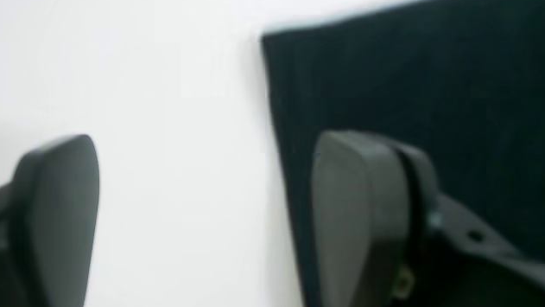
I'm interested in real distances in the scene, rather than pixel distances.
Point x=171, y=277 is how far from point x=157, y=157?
6.6 cm.
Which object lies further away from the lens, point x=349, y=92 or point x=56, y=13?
Point x=56, y=13.
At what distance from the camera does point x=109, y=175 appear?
26.3 cm.
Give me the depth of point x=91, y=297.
25.6 cm.
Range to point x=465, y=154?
22.8 cm.
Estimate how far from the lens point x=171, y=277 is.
24.8 cm.
